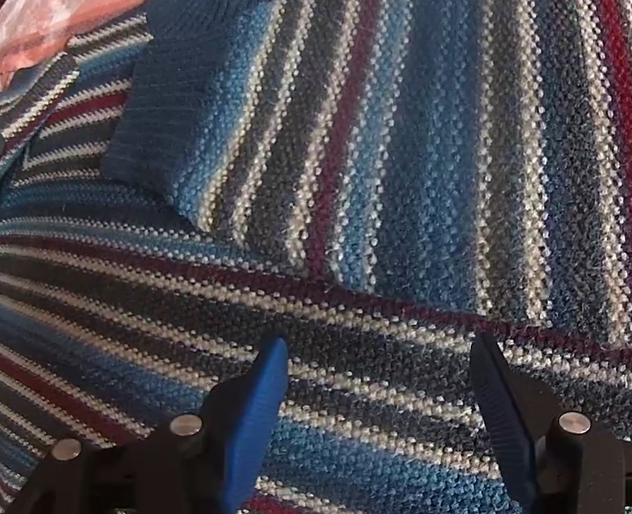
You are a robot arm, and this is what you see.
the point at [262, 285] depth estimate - 18.1 cm
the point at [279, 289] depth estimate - 17.8 cm
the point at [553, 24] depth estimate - 13.3 cm
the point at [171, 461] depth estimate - 7.0 cm
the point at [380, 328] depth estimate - 15.8 cm
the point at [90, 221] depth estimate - 24.0 cm
